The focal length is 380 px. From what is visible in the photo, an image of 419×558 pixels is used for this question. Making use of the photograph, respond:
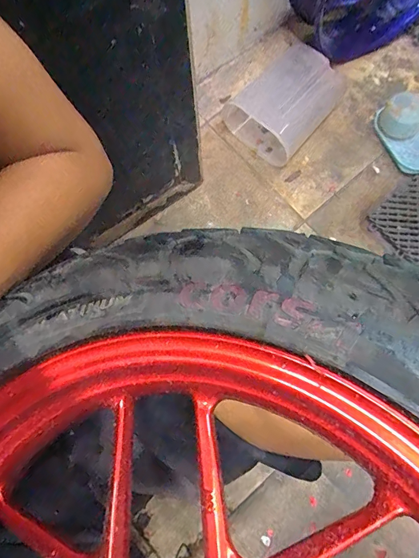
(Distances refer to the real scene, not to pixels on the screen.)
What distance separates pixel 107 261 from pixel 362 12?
85.5cm

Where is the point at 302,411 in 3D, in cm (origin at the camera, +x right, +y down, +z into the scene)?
(4.8, 6.7, 19.5)

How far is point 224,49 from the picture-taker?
79.9cm

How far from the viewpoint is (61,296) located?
23.1cm

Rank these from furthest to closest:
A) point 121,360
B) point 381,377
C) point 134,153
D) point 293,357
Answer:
1. point 134,153
2. point 121,360
3. point 293,357
4. point 381,377

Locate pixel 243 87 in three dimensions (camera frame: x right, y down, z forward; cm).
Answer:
(7.2, -40.8, 81.4)

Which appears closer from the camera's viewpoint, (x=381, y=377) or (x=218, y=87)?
(x=381, y=377)

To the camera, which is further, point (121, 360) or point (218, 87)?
point (218, 87)

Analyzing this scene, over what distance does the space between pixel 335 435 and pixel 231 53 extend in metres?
0.842

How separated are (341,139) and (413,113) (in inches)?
5.43

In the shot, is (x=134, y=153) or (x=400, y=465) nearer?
(x=400, y=465)

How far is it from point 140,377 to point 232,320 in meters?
0.071

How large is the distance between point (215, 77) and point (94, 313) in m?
0.767

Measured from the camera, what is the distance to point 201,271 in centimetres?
20.6

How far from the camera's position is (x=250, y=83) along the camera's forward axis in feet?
2.649

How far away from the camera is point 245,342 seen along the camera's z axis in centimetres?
19.6

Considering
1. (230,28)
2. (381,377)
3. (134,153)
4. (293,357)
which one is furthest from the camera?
(230,28)

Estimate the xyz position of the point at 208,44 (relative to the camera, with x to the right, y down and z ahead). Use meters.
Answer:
(-0.003, -0.464, 0.757)

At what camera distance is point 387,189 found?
2.510 feet

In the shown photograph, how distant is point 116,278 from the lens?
22.2cm

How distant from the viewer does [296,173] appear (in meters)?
0.773

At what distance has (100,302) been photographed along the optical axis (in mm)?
222

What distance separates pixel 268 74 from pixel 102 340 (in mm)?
759
